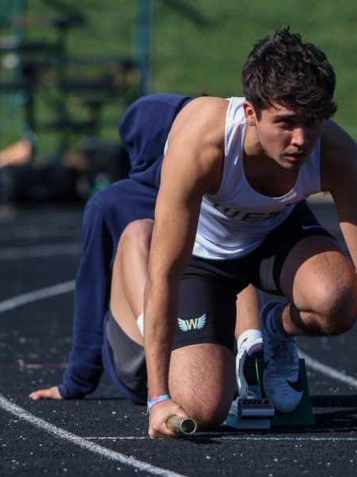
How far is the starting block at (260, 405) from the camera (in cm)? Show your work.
Endpoints: (223, 422), (314, 422)
Real size: about 37.4 cm
Size in pixels = 314 - 223 = 91 px
Focal length: about 2640 px
Distance from the camera = focal length * real size / size in pixels = 2640 * 37.4 / 91 = 1085.0 cm
